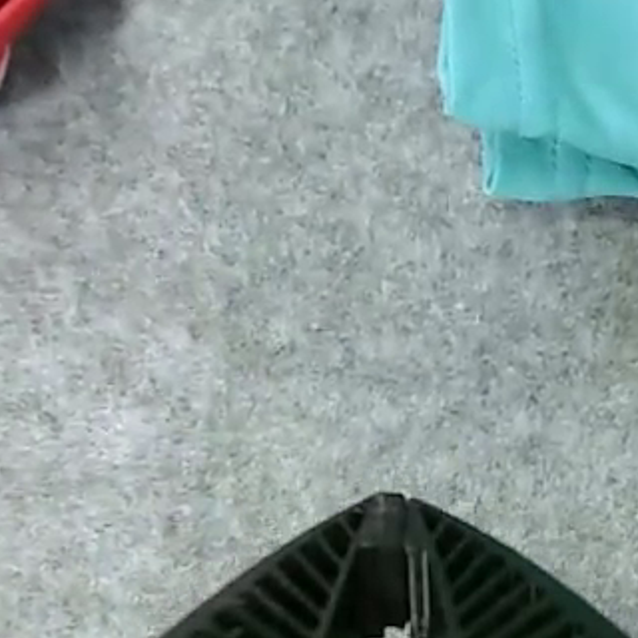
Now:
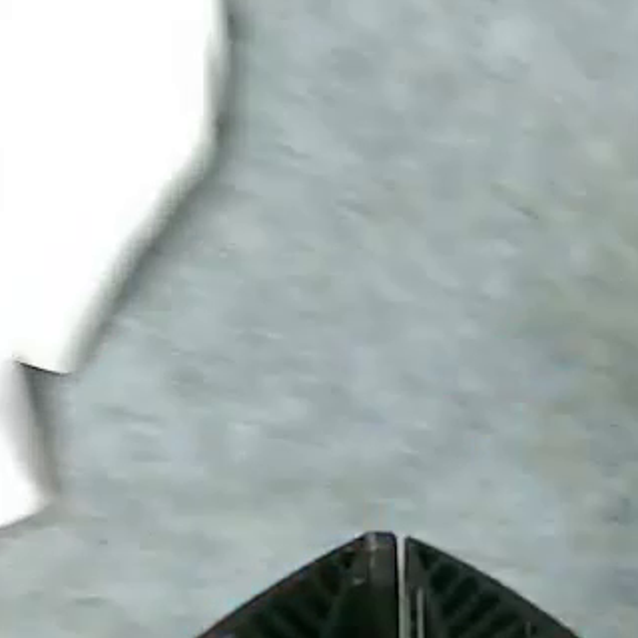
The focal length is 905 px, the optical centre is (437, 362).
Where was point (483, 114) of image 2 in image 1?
out of view
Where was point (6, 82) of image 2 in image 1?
out of view
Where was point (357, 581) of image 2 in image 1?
on the gripper
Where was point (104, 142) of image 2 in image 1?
out of view
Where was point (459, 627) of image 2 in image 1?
on the gripper
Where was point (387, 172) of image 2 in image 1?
out of view
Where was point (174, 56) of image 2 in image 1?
out of view
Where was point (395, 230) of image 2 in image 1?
out of view
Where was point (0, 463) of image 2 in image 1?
out of view
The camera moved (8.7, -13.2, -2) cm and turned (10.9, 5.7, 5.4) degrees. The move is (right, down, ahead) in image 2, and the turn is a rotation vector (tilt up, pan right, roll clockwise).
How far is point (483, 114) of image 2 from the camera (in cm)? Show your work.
Match in image 1: out of view, so can't triangulate
Depth ~ 20.7 cm
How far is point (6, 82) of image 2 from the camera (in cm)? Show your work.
Match in image 1: out of view, so can't triangulate
Depth ~ 19.4 cm
